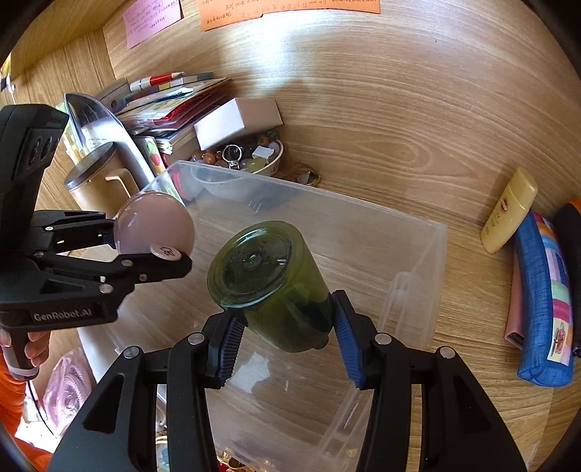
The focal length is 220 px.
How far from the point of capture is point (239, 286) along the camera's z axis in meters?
0.089

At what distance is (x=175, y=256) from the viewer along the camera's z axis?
12.8 centimetres

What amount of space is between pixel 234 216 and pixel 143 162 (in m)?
0.132

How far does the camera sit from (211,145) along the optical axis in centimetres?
21.8

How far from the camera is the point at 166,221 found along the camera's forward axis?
0.433 ft

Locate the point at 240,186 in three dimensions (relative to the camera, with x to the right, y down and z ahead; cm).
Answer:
(-4.1, -4.8, 19.2)

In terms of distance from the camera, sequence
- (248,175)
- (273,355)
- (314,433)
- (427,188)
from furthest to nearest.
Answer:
(427,188)
(248,175)
(273,355)
(314,433)

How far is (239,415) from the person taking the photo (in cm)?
12.4

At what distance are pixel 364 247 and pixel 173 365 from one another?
15.0cm

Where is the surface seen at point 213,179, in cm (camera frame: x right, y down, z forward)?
(-7.1, -6.0, 20.6)

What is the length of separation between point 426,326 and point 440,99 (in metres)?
0.202

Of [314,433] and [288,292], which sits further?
[314,433]

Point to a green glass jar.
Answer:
(269, 287)

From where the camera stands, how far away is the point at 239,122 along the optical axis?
18.6cm

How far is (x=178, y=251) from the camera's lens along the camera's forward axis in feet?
0.438

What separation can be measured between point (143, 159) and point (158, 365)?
9.26 inches

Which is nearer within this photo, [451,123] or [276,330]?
[276,330]

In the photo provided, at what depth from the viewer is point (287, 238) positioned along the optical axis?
9.5cm
